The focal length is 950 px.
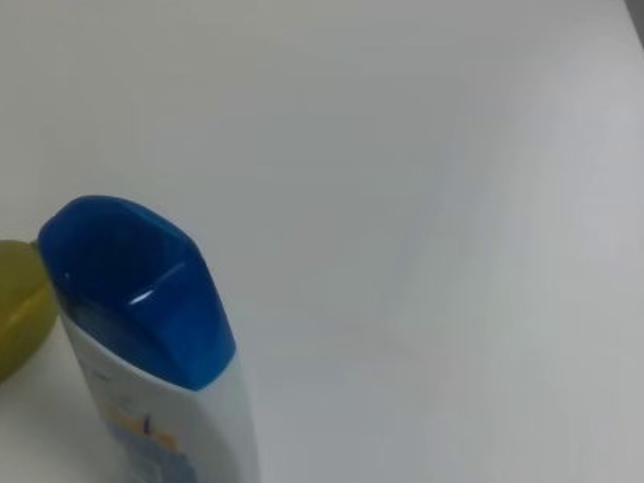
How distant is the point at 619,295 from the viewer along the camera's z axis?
1.451 feet

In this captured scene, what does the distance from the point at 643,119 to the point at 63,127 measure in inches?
12.33

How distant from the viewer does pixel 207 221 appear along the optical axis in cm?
47.7

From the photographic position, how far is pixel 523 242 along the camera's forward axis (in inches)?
18.31

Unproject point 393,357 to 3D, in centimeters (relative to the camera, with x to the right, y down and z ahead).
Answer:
(3.2, 5.2, 42.2)

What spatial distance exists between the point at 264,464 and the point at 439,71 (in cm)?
26.3

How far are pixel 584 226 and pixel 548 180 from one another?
3.5cm

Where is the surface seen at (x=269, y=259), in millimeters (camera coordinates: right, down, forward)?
(-26, 9, 461)

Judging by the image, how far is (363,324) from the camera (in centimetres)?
43.5

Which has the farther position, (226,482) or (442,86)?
(442,86)

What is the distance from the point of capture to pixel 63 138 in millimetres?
517

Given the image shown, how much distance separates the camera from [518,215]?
476 millimetres

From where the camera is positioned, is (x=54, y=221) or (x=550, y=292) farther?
(x=550, y=292)

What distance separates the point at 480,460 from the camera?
38.8 centimetres

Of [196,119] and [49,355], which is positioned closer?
[49,355]

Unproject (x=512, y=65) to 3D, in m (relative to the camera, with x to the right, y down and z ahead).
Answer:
(0.109, -0.101, 0.552)

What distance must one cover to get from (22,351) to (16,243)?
48mm

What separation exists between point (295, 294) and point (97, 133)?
15.4 centimetres

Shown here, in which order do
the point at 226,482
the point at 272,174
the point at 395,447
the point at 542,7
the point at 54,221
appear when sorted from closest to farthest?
the point at 54,221
the point at 226,482
the point at 395,447
the point at 272,174
the point at 542,7

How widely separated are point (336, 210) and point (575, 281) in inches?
4.81

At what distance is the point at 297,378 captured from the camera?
0.417 metres

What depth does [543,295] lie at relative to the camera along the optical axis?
0.443 metres

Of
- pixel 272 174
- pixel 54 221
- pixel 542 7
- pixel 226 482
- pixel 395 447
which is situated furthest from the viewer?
pixel 542 7
